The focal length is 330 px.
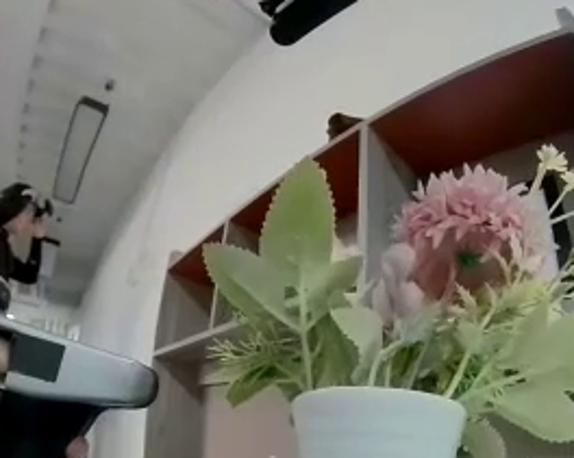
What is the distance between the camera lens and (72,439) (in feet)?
0.482

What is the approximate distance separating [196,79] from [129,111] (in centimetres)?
66.9

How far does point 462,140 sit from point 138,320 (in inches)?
67.09

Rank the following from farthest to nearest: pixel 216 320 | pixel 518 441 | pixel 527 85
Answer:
pixel 216 320
pixel 527 85
pixel 518 441

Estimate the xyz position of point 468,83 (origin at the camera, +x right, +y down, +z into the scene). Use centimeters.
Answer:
(18.5, -17.1, 33.7)

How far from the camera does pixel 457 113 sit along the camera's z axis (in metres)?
0.372

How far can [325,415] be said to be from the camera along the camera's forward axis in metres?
0.084

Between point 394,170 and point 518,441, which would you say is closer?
point 518,441

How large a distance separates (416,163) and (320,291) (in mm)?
390

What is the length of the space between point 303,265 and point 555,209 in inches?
12.51

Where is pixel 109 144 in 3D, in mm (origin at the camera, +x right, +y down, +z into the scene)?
(-1593, -833, 3060)

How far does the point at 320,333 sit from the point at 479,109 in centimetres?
37.1

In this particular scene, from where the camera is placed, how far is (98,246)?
442.0 centimetres

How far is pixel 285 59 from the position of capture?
1395 millimetres

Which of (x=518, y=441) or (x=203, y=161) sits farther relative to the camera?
(x=203, y=161)

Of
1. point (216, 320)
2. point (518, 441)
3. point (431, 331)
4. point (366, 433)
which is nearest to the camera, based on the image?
point (366, 433)

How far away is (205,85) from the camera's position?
8.421 feet

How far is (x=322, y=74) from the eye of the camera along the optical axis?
1.003m

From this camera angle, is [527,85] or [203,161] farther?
[203,161]

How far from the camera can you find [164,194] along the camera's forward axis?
7.209 feet

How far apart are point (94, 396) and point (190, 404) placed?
0.729 metres

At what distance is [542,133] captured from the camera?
1.161ft

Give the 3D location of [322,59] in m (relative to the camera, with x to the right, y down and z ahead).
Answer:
(0.096, -0.542, 1.071)
